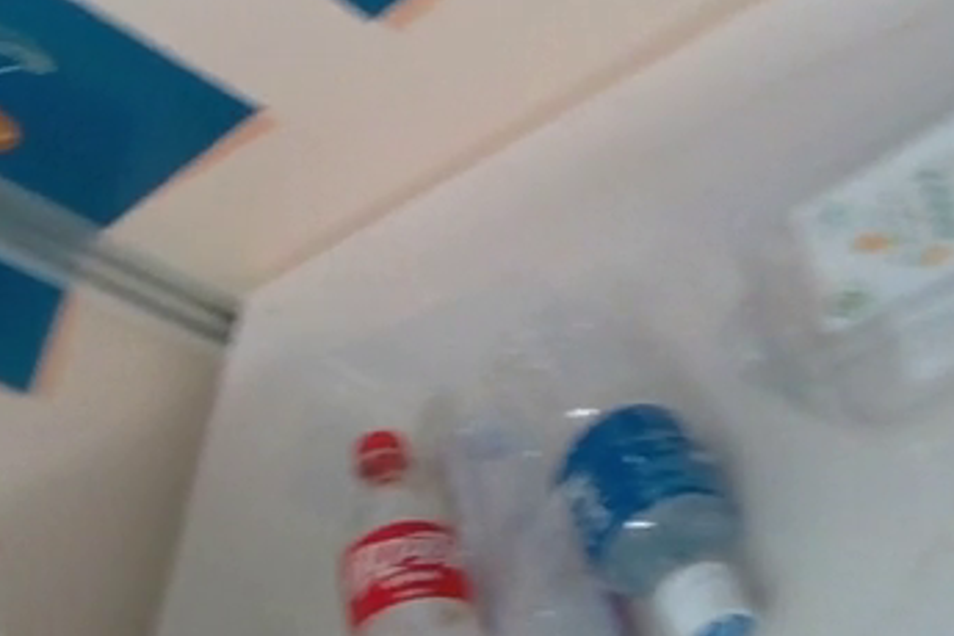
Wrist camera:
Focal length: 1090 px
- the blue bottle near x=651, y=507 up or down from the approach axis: down
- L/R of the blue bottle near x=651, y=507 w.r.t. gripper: right
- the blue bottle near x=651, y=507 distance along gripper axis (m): 0.244
